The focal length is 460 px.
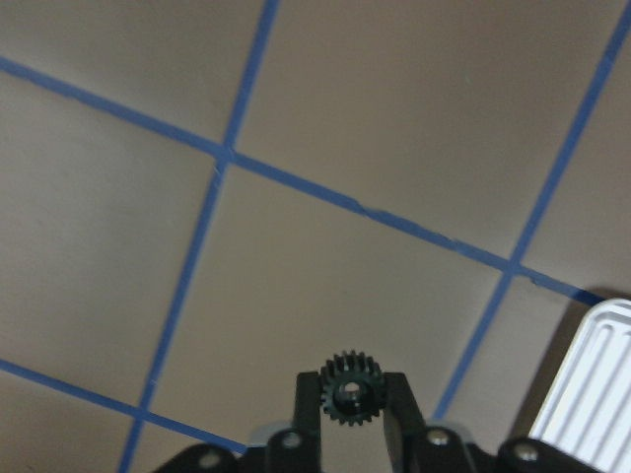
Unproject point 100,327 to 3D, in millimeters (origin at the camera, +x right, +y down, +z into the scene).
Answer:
(-182, 76, 383)

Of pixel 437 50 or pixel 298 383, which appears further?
pixel 437 50

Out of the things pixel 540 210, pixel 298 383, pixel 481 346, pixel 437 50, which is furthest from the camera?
pixel 481 346

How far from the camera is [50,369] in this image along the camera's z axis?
393mm

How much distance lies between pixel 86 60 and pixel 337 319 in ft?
0.896

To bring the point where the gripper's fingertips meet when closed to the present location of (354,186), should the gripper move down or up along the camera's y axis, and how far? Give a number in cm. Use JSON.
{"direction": "up", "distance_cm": 9.6}

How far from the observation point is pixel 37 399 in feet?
1.314

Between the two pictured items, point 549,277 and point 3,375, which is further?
point 3,375

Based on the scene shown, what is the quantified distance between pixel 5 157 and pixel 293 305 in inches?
9.87

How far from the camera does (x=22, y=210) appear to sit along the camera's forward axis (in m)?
0.360

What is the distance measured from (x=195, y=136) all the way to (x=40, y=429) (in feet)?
0.983

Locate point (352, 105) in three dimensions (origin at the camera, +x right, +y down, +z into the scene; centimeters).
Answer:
(2.6, -9.6, 33.6)

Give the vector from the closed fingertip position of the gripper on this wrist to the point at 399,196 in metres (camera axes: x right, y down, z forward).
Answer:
(0.051, -0.088, 0.190)

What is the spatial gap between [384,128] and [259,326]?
0.612 feet

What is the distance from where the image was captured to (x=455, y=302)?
0.369 metres

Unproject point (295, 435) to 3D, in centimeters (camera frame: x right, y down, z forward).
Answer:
(-0.6, 5.0, 11.6)

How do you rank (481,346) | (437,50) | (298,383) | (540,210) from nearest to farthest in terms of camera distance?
(298,383), (437,50), (540,210), (481,346)

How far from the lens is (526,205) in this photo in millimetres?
350

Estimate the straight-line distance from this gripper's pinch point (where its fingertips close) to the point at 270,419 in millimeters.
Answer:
265

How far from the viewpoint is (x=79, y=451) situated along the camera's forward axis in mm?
412

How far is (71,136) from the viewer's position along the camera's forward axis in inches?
13.61

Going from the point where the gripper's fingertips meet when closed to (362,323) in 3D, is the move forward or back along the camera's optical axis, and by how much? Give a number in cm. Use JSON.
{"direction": "forward", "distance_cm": 21.6}

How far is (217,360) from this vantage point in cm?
38.7

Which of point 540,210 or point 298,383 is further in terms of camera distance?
point 540,210

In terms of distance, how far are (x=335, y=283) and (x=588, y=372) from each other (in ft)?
0.736

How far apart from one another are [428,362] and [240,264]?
17.6 cm

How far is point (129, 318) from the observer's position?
1.246 ft
